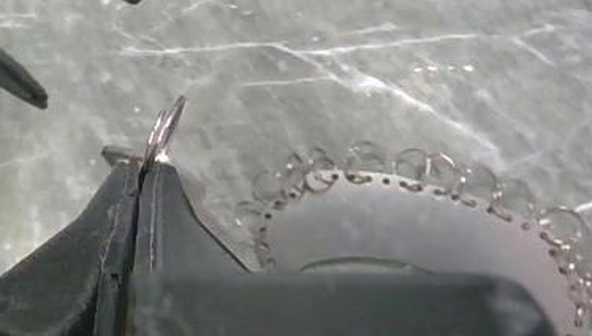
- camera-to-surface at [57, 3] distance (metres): 0.47
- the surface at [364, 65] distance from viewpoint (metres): 0.45
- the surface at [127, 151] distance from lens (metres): 0.43
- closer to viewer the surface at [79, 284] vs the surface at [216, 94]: surface at [79, 284]
